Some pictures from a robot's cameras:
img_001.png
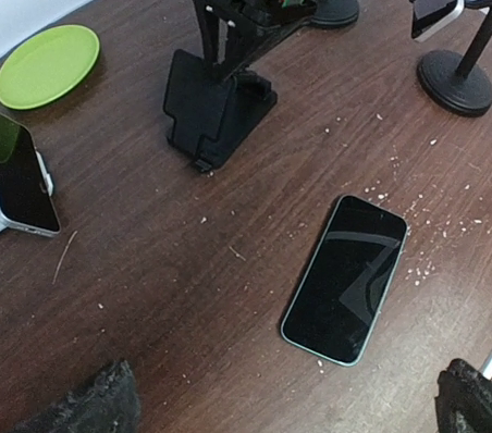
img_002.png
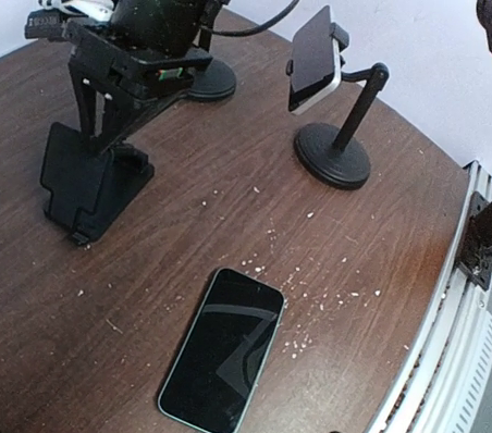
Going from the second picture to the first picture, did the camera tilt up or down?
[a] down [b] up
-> a
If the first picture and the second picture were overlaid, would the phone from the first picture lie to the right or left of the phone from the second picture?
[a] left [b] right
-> b
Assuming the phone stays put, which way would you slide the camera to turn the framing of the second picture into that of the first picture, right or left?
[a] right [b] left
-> b
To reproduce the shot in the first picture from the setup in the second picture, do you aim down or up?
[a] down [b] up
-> a
